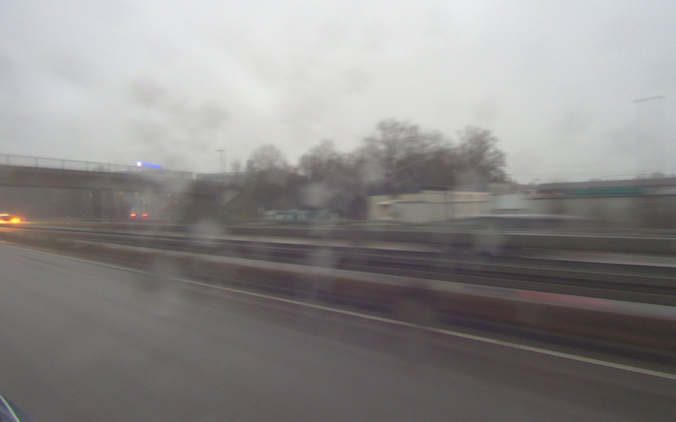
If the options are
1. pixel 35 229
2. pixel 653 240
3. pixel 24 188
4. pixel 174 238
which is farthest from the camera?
pixel 24 188

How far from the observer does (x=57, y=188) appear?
5447 cm

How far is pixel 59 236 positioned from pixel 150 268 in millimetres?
10668

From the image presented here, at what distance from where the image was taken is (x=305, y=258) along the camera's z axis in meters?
8.38

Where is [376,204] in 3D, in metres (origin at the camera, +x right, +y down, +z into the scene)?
(4.09, -0.67, 44.46)

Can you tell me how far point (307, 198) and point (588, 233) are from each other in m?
43.1

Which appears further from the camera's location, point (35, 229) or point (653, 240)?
point (35, 229)

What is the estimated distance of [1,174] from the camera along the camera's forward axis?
146 ft

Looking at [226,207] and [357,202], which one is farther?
[226,207]

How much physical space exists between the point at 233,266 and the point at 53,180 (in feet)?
156

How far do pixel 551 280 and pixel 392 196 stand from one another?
3818 cm

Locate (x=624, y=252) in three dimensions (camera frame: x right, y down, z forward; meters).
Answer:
(3.46, 0.48, 4.98)

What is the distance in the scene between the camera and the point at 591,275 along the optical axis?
4994 millimetres

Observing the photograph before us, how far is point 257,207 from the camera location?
62.9 metres

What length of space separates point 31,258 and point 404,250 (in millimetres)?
14262

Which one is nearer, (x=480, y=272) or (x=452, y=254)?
(x=480, y=272)

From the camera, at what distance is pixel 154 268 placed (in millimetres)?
12050

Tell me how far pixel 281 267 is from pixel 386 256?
17.4 feet

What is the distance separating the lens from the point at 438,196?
44.7 meters

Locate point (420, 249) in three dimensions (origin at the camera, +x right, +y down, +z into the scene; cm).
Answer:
(139, 64, 703)

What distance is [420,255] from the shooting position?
7.35 m

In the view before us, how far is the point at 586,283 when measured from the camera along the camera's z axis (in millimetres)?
5003

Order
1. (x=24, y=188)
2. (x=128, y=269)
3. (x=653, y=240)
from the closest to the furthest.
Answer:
(x=653, y=240) < (x=128, y=269) < (x=24, y=188)
